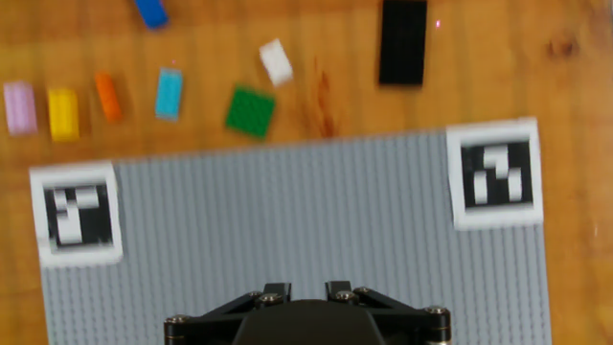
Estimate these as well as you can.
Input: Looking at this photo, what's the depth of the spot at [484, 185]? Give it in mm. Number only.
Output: 320
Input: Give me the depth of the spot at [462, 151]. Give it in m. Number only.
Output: 0.319
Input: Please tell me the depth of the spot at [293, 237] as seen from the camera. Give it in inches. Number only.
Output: 12.9
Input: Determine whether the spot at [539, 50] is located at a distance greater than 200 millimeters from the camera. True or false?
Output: True.
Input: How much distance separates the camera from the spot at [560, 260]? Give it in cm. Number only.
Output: 32.1
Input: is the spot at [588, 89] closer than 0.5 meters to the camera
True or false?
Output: True.
